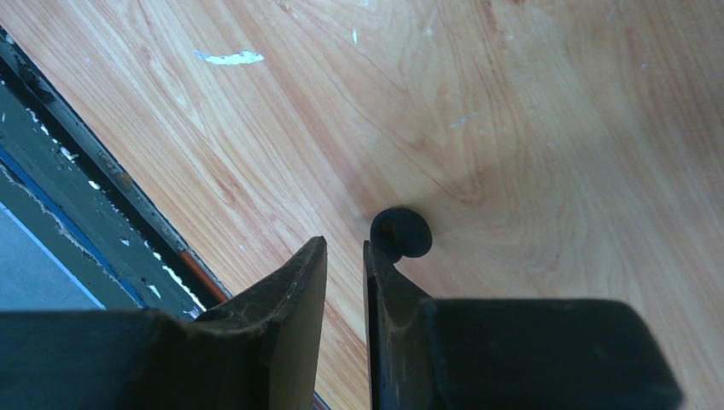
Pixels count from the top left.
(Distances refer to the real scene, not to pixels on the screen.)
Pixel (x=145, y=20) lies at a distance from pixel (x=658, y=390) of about 0.191 meters.
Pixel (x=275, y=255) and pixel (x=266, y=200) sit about 0.034 meters from each other.
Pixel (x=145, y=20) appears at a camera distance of 0.153 meters.
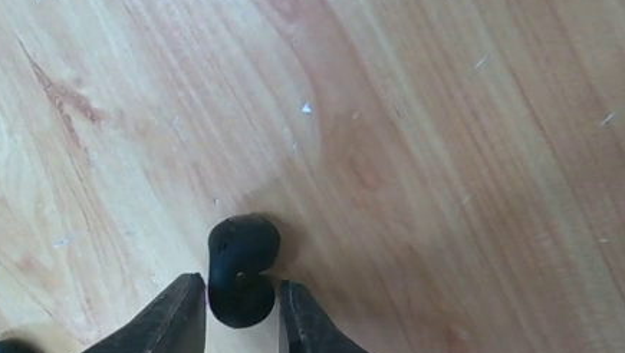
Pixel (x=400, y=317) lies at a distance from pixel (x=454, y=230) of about 0.025 meters.
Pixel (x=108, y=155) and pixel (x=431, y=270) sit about 0.085 meters from each other.
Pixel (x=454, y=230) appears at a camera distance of 0.136 meters.
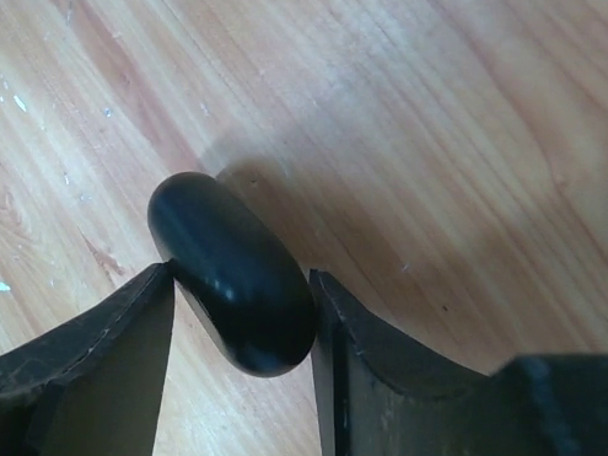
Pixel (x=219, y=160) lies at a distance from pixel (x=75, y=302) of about 0.111 meters.
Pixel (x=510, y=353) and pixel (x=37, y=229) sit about 0.192 meters from each other.
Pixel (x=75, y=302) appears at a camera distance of 0.223 meters.
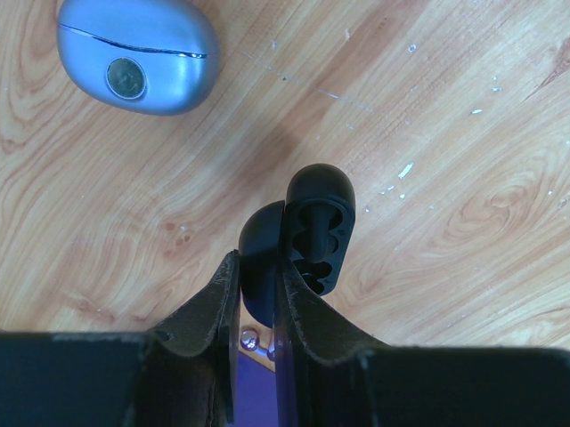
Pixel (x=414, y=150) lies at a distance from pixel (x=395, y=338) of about 0.120 meters.
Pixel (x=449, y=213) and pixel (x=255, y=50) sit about 0.121 meters from each other.
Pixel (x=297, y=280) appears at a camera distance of 0.113 meters.
